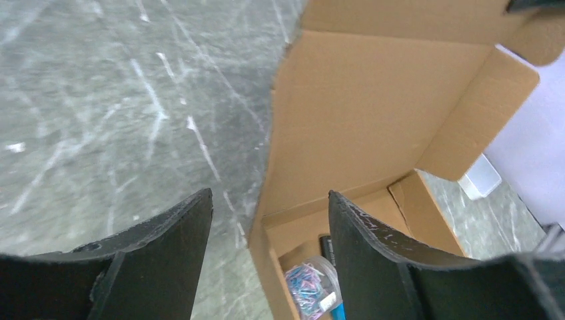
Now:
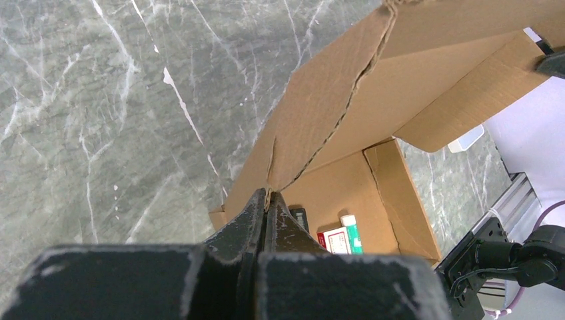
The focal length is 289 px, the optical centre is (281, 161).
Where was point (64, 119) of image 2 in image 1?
[100, 155]
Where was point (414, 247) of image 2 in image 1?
hidden
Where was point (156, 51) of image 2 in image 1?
[183, 103]
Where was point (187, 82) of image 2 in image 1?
[208, 128]
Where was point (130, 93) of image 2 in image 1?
[158, 135]
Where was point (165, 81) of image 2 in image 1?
[189, 127]
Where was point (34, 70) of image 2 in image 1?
[81, 116]
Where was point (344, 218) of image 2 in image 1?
hidden
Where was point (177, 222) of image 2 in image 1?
hidden
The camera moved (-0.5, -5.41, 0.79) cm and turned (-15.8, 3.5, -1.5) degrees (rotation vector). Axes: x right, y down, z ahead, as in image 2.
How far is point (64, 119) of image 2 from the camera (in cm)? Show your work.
Same point in image 1: (100, 155)
Lens distortion: small
Without the rotation = (100, 155) rotated by (15.8, -3.5, 1.5) degrees = (66, 65)
Parallax in y = 65 - 119 = -54 px
Pixels from centre = 65 - 161 = -96 px
Depth = (focal length × move down - pixels from centre × move ahead) / parallax = (289 × (-5.41) - (-96) × 0.79) / (-54) = (-1563.49 - (-75.84)) / (-54) = -1487.65 / (-54) = 27.5 cm
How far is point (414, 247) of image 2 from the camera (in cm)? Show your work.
Same point in image 1: hidden, so can't triangulate
Depth ≈ 41.9 cm
